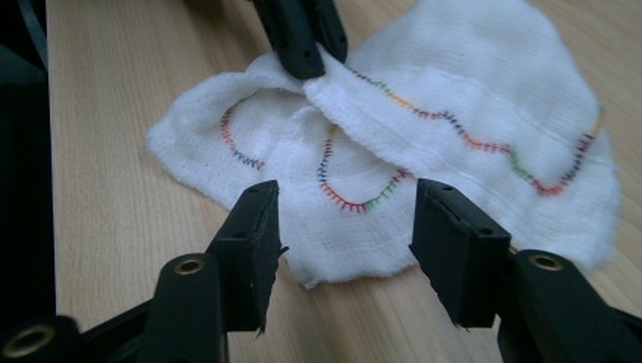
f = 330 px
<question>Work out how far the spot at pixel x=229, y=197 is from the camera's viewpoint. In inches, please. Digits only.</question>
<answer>5.5</answer>
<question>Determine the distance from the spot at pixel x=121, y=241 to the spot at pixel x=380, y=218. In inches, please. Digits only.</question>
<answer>4.0</answer>
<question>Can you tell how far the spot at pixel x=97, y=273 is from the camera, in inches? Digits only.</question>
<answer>4.8</answer>
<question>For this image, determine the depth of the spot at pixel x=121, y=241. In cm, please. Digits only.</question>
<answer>12.9</answer>
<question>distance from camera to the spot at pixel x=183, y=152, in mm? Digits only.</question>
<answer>147</answer>
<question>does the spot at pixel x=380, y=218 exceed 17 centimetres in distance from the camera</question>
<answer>No.</answer>
